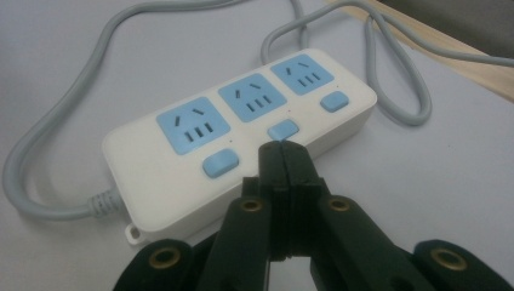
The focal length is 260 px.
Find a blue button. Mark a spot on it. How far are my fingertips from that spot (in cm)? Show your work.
Where the fingertips would meet: at (277, 160), depth ≈ 11.2 cm
Blue button: at (222, 161), depth ≈ 14.0 cm
Forward = object depth − fingertip depth = 14.0 − 11.2 = 2.8 cm
Right of the fingertips ≈ -2.7 cm
Down from the fingertips ≈ 0.2 cm
Straight-line distance = √(forward² + right² + down²) = √(2.8² + (-2.7)² + 0.2²) = 3.9 cm
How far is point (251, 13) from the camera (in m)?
0.28
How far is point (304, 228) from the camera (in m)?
0.08
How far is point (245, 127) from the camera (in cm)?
15.5
